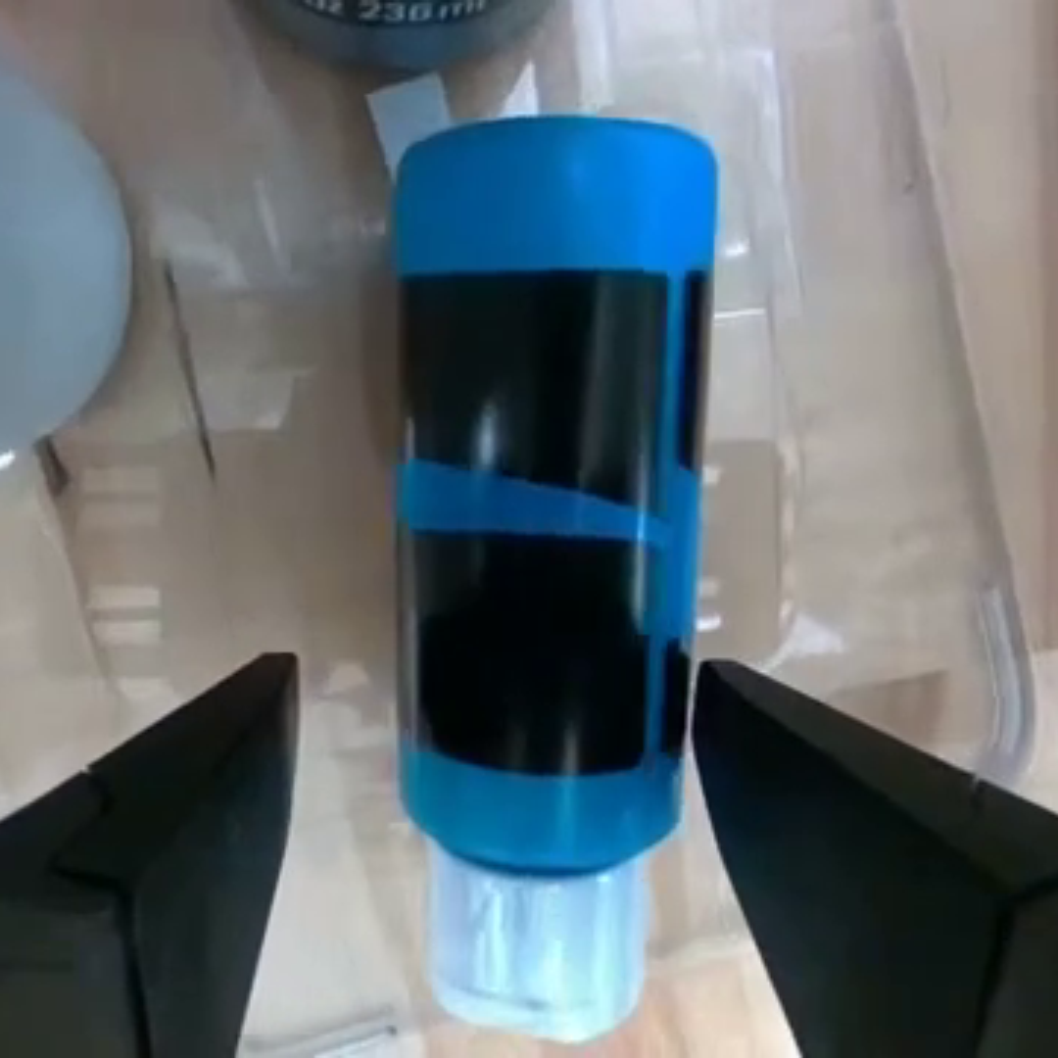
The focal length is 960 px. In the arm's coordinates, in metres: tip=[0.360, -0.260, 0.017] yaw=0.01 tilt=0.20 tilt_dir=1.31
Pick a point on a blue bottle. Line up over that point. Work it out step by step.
Blue bottle: at (548, 530)
Spot straight below the gripper: (499, 694)
Error right in the image ≈ 0.001 m
Error up in the image ≈ 0.022 m
Image right, in the arm's axes = (cos(yaw), sin(yaw)) = (cos(0.01), sin(0.01)) = (1.000, 0.010)
Image up, in the arm's axes = (-sin(yaw), cos(yaw)) = (-0.010, 1.000)
Move = error right × image right + error up × image up = 0.001 × (1.000, 0.010) + 0.022 × (-0.010, 1.000) = (0.001, 0.022) m
Goal = tip + move = (0.360, -0.260) + (0.001, 0.022) = (0.361, -0.238) m
Distance to move = √(0.001² + 0.022²) = 0.022 m
Lined up before the move (within 0.02 m)? 0.022 ≥ 0.02, so no
